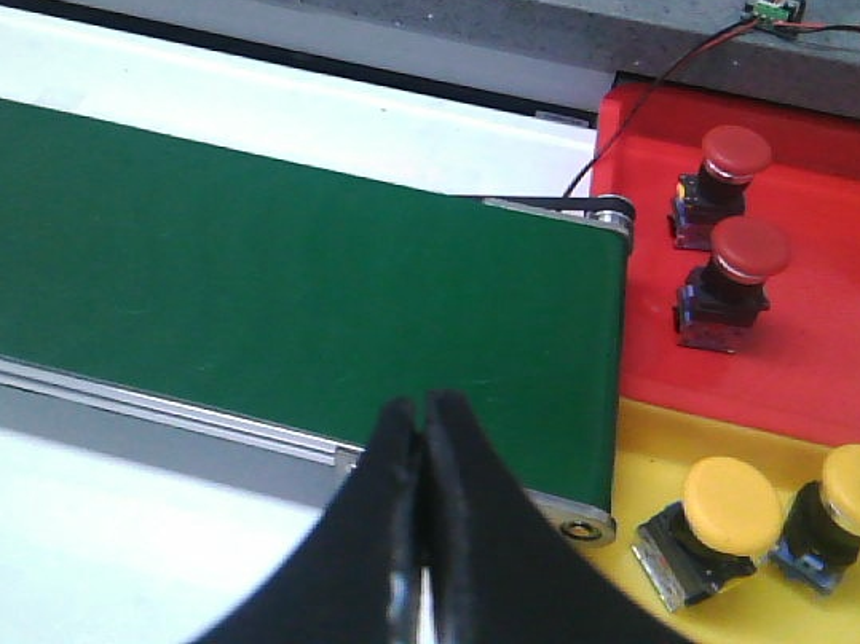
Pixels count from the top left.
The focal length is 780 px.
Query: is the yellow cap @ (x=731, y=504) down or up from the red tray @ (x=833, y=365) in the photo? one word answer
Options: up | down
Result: down
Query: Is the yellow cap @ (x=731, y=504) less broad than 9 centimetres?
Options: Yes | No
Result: Yes
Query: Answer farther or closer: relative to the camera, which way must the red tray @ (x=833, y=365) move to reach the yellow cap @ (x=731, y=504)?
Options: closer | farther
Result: closer
